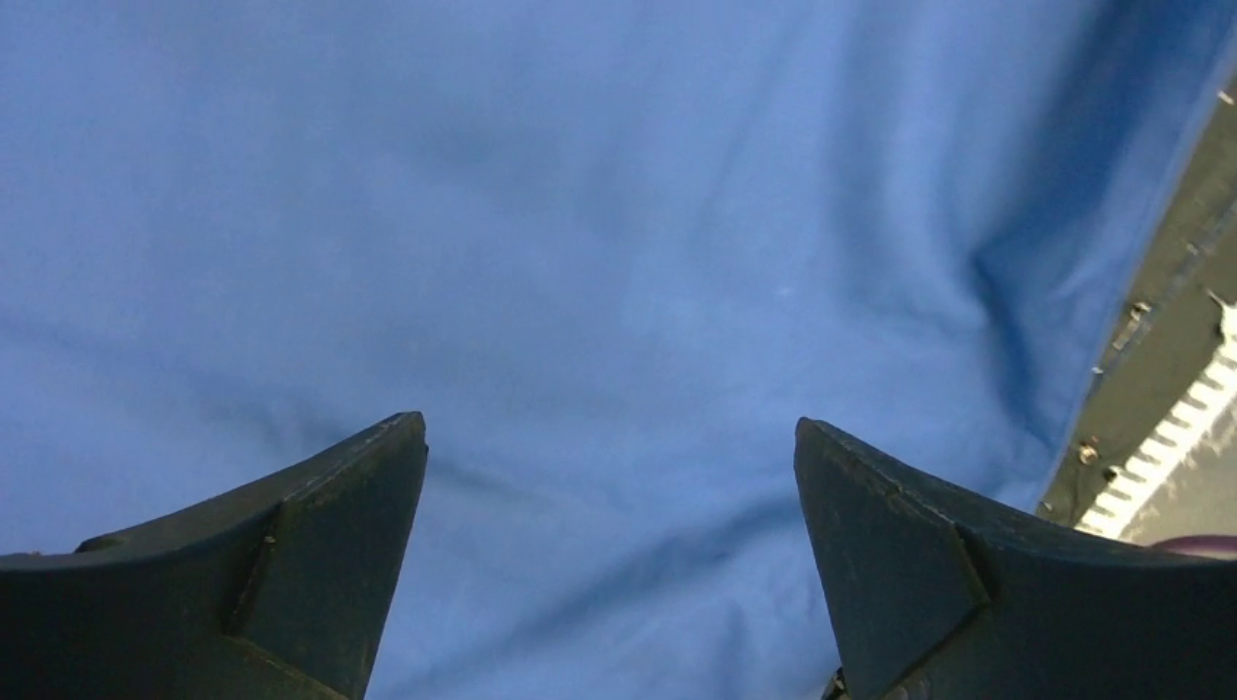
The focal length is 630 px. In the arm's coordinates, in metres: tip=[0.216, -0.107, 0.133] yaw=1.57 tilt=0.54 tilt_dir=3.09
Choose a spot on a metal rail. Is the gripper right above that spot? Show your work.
Metal rail: pixel (1169, 366)
Going straight down, the gripper lands at: (603, 306)
Error right in the image ≈ 0.254 m
Error up in the image ≈ -0.031 m
Image right, in the arm's axes = (cos(yaw), sin(yaw)) = (cos(1.57), sin(1.57)) = (0.001, 1.000)
Image up, in the arm's axes = (-sin(yaw), cos(yaw)) = (-1.000, 0.001)
Move = error right × image right + error up × image up = 0.254 × (0.001, 1.000) + (-0.031) × (-1.000, 0.001) = (0.031, 0.254) m
New position = tip + move = (0.216, -0.107) + (0.031, 0.254) = (0.247, 0.147) m
Length of the move = √(0.031² + 0.254²) = 0.256 m
Lined up (within 0.02 m)? 0.256 ≥ 0.02, so no
